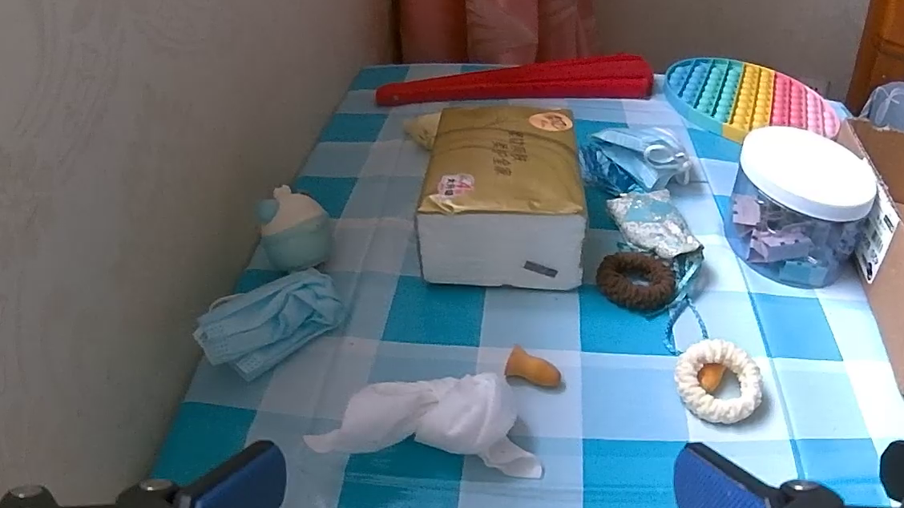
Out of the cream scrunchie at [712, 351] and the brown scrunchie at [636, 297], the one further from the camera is the brown scrunchie.
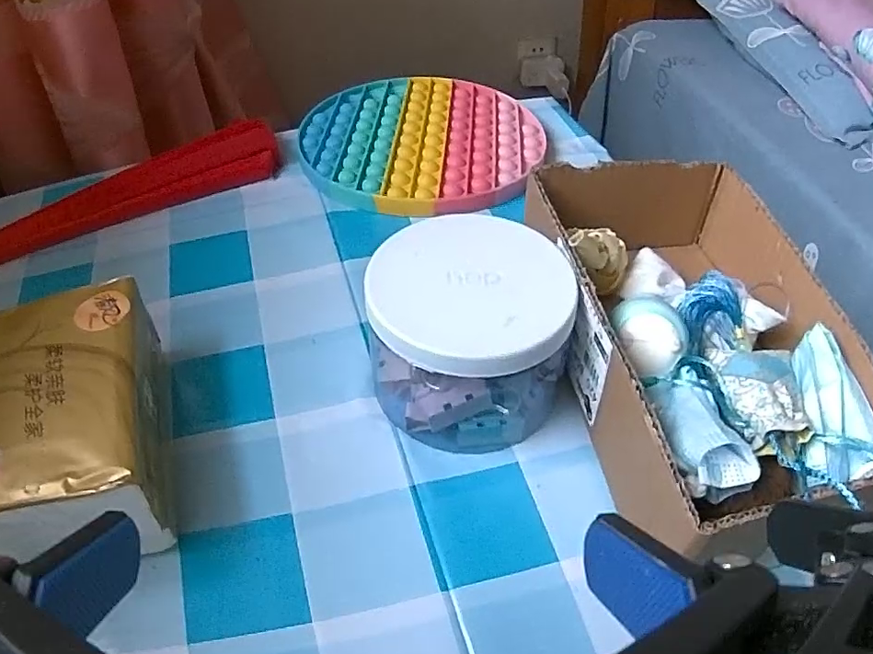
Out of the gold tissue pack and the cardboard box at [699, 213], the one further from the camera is the cardboard box.
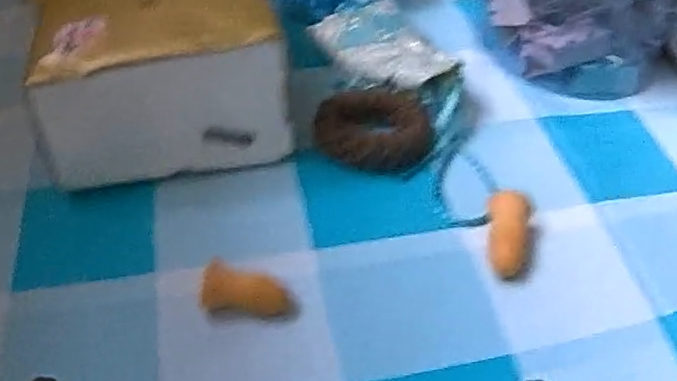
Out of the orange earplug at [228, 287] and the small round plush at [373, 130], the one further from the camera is the small round plush.
